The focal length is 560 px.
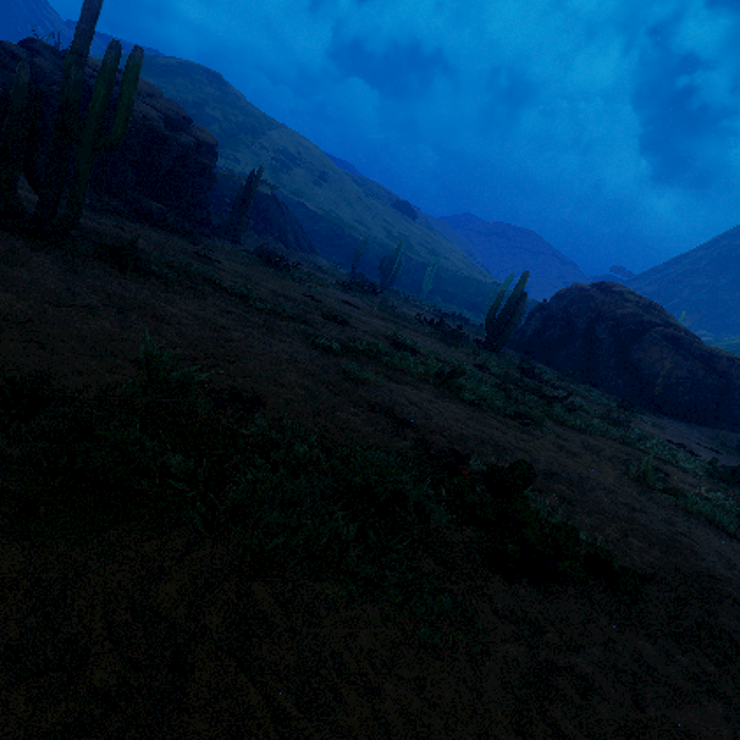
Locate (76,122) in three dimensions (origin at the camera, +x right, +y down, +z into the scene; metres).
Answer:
(-4.44, -3.75, 8.12)

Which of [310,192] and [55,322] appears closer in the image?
[55,322]

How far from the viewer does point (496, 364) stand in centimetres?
1639

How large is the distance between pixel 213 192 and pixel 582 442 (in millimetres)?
31708

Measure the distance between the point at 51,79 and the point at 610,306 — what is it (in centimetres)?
2526

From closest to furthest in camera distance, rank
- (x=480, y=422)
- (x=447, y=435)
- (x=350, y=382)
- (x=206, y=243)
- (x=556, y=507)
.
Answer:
(x=556, y=507), (x=447, y=435), (x=350, y=382), (x=480, y=422), (x=206, y=243)

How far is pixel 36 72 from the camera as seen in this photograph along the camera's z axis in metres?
18.9

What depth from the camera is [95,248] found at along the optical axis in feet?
30.3

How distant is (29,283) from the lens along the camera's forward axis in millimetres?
5530

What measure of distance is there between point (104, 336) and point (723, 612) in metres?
5.58

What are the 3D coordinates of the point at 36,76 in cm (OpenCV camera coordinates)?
(-1185, -1044, 1893)

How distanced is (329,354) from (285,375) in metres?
2.46

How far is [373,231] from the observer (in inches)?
2978

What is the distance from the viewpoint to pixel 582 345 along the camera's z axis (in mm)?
27648

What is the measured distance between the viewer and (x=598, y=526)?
5.65 m

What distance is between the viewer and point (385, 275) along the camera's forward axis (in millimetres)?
42285

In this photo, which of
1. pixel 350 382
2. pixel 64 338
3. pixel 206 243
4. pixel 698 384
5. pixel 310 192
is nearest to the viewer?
pixel 64 338

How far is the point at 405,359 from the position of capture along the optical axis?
1077 cm

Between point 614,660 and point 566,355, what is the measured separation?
2582 cm

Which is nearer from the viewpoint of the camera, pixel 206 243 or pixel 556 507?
pixel 556 507

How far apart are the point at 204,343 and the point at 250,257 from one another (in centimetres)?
1476

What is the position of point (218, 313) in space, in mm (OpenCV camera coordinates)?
(-2237, -829, 8080)
